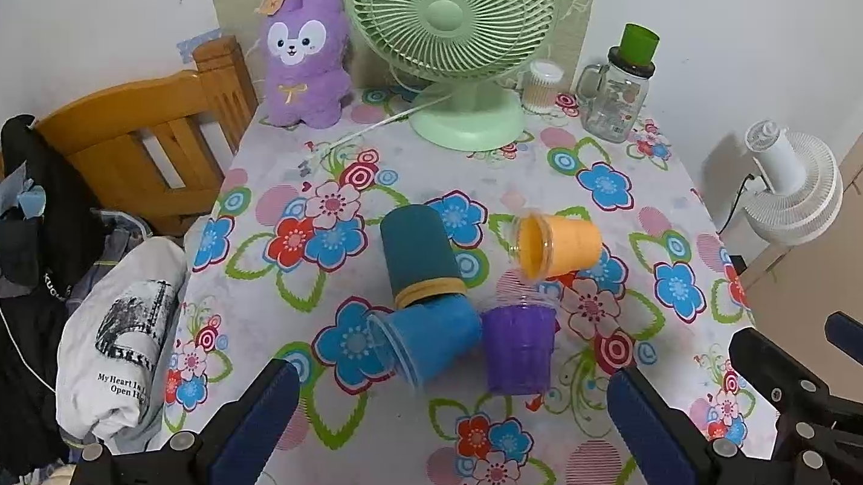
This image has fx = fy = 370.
Against the blue cup near column 418, row 340, is the orange cup near column 549, row 245 positioned right or left in this shot?
Answer: Right
is the orange cup near column 549, row 245 more than 36 mm across
Answer: Yes
Picture-wise, does getting the orange cup near column 549, row 245 to the blue cup near column 418, row 340 require moving it down or up?
Answer: Down
Can you confirm whether the blue cup near column 418, row 340 is wider than 81 mm?
Answer: No
From the purple cup near column 515, row 332 to the orange cup near column 549, row 245: what is the 3D move in camera-relative left/right, up/down and forward/back? A rough figure will do.
Answer: Right: 39 mm; up: 71 mm; forward: 45 mm
Is the purple cup near column 515, row 332 less than 40 mm in width?
Answer: No
